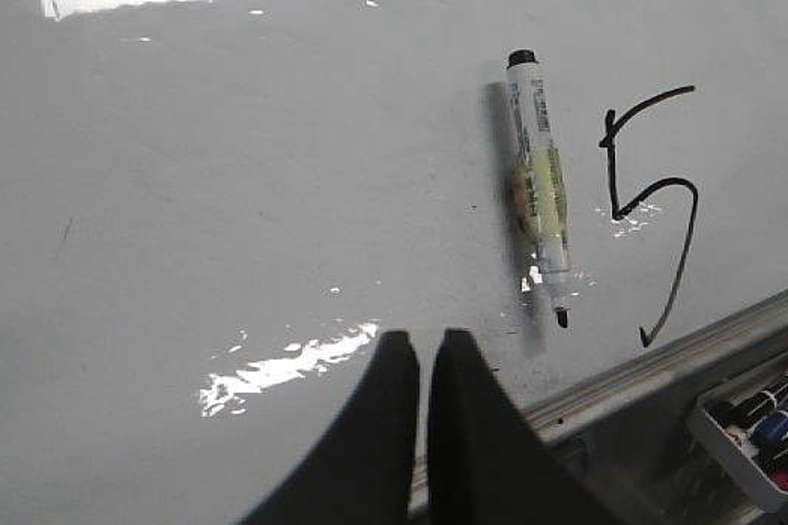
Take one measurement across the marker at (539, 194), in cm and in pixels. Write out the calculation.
True span ≈ 12.6 cm
Edge pixels: (517, 52), (560, 323)
Apparent span = √((560 - 517)² + (323 - 52)²) = 274 px
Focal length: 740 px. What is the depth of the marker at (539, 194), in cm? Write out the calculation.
Distance from the camera = focal length × true span / apparent span = 740 × 12.6 / 274 = 34.0 cm
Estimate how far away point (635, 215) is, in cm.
37.3
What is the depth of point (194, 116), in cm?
28.2
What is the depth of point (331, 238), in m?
0.300
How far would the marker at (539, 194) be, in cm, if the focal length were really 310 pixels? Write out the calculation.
Distance from the camera = focal length × true span / apparent span = 310 × 12.6 / 274 = 14.3 cm
